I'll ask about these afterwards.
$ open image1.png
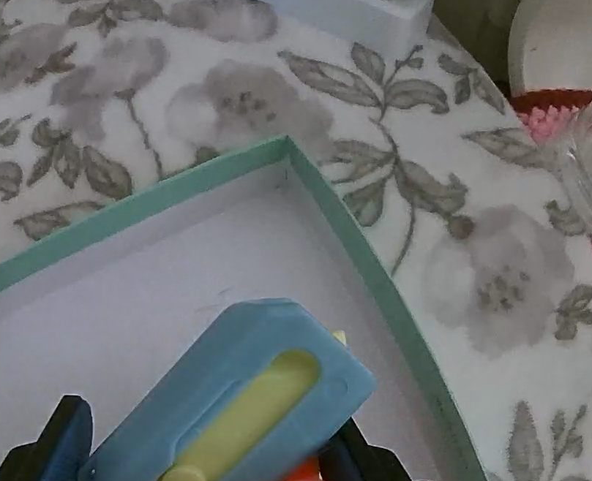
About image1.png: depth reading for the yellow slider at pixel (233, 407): 9 cm
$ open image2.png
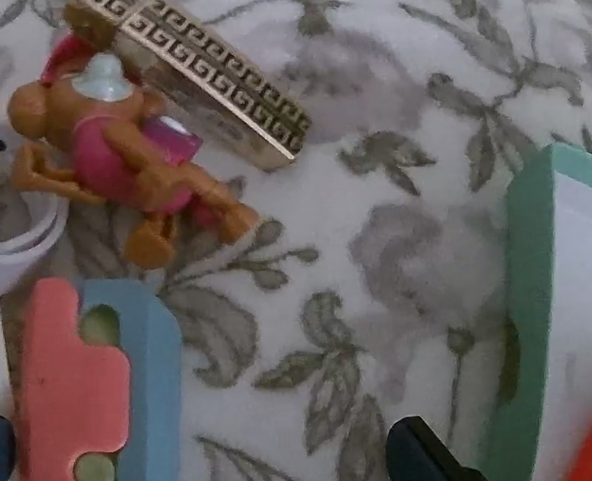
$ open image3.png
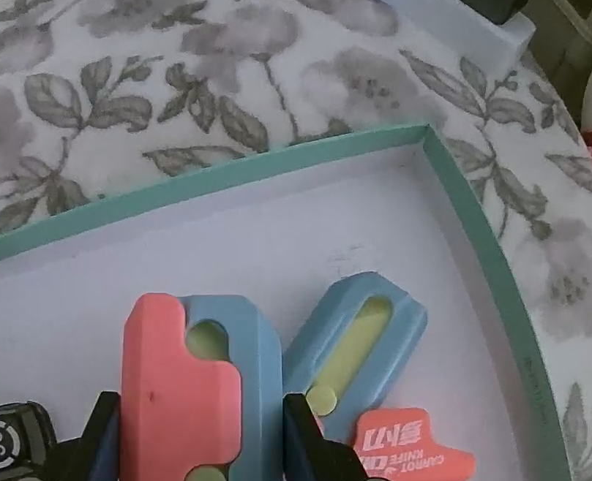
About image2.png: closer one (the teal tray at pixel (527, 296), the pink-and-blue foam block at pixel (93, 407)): The pink-and-blue foam block
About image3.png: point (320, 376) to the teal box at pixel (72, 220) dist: 11 cm
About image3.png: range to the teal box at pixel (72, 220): 16 cm
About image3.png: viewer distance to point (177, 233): 18 cm
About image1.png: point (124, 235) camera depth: 16 cm
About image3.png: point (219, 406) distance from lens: 10 cm
